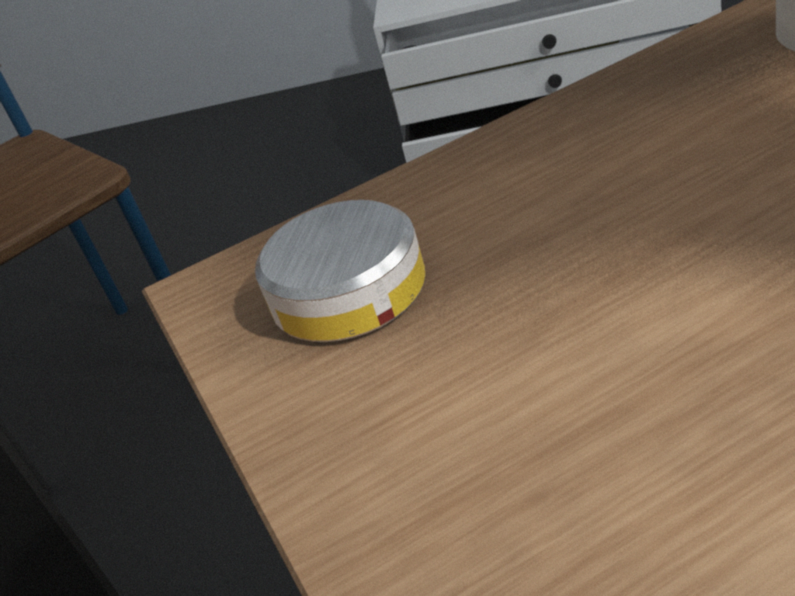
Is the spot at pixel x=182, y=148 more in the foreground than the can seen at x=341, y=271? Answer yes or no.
No.
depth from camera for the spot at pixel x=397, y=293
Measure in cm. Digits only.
45.4
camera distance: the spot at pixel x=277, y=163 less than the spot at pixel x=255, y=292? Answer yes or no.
No.
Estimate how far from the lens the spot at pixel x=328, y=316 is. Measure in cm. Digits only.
44.6
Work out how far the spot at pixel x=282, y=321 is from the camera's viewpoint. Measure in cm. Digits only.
46.5
